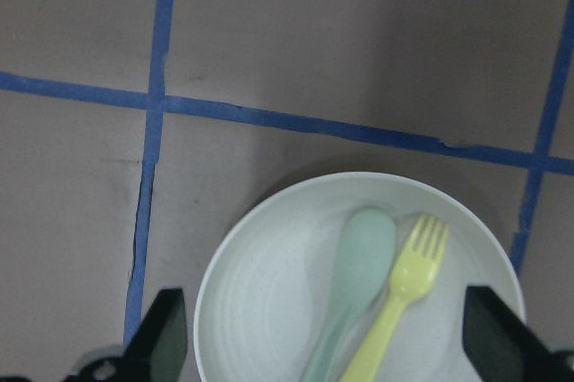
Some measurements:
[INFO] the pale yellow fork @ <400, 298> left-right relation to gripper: Right
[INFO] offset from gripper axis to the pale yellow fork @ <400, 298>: Right: 0.052 metres, down: 0.051 metres
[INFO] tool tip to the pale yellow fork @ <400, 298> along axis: 0.111 metres
